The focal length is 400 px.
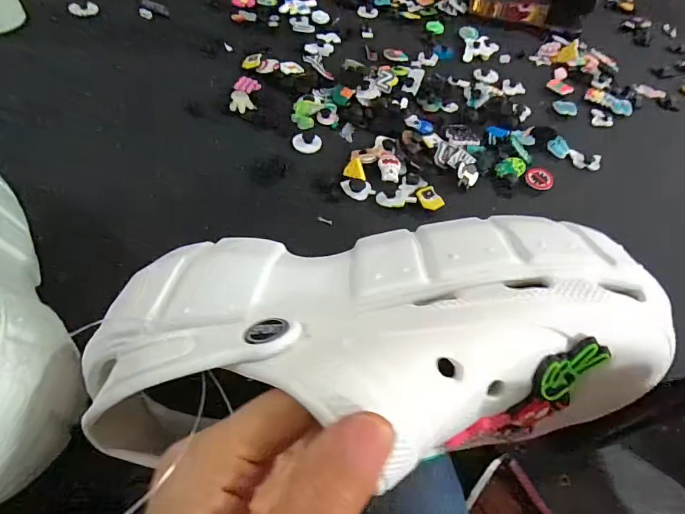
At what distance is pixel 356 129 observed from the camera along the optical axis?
39.3cm

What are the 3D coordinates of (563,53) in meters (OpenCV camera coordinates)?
(0.283, -0.260, 0.497)

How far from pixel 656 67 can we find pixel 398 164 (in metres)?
0.43

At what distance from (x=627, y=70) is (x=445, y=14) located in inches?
9.86

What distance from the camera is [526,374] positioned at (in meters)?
0.14

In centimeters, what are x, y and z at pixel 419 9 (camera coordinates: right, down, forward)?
(10.8, -34.1, 55.2)

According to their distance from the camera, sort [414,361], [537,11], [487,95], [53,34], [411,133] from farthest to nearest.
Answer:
[537,11] → [53,34] → [487,95] → [411,133] → [414,361]

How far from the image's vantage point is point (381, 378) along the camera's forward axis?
123 mm

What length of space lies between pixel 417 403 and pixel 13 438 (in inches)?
7.01

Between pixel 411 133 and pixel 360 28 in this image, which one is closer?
pixel 411 133

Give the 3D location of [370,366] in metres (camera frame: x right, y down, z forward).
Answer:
(0.009, 0.034, 0.126)

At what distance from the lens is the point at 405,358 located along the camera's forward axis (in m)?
0.13

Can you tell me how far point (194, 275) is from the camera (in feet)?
0.59

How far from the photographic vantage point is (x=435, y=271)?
0.16 metres

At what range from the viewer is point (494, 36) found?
1.731ft

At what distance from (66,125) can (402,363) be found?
48.8 cm

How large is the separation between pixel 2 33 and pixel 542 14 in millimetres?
666

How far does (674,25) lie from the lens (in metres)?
0.59

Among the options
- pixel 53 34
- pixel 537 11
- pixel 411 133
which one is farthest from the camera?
pixel 537 11

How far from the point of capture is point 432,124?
1.295 feet

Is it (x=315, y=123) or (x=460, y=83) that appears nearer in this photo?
(x=315, y=123)

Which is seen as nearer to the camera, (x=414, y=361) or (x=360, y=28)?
(x=414, y=361)

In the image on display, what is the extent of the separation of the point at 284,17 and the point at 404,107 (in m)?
0.22
